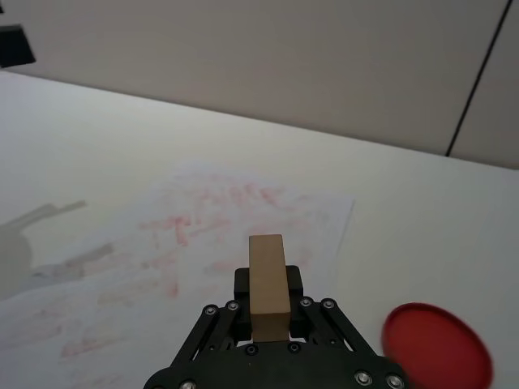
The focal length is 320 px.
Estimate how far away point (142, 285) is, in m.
0.243
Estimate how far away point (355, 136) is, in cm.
50.6
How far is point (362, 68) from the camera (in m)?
0.455
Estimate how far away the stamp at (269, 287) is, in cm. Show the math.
Real size: about 1.8 cm
Endpoints: (249, 289), (288, 287)
Size in the image = sqrt((288 - 249)^2 + (289 - 287)^2) = 39 px
Depth = focal length * real size / size in the image = 320 * 1.8 / 39 = 14.8 cm
